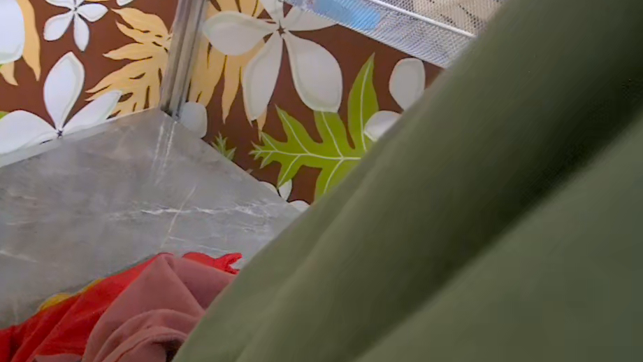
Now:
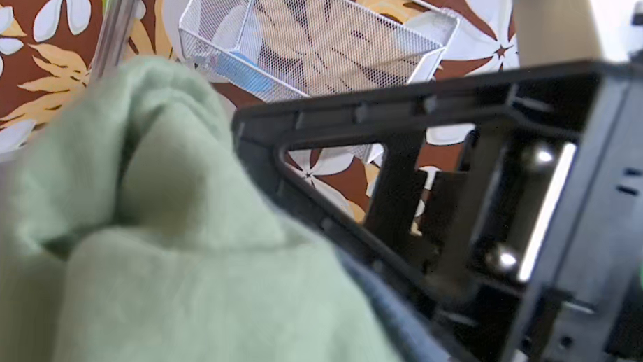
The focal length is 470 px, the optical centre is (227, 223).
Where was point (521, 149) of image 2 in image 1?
moved
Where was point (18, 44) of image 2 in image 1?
[102, 10]
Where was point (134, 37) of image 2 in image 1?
out of view
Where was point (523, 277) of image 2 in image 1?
out of view
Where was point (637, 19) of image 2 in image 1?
out of view
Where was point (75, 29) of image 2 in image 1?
out of view
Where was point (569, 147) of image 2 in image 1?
out of view
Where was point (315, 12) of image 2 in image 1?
out of view
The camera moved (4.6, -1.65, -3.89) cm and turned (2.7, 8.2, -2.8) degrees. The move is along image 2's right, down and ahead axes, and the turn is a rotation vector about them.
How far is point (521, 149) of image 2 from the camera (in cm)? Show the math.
In image 1: it moved, so can't triangulate
Estimated depth ≈ 10.1 cm
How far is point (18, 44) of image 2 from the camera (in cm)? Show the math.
In image 1: (102, 10)
Lens distortion: small, but non-square pixels can throw off triangulation
Estimated depth ≈ 64.8 cm
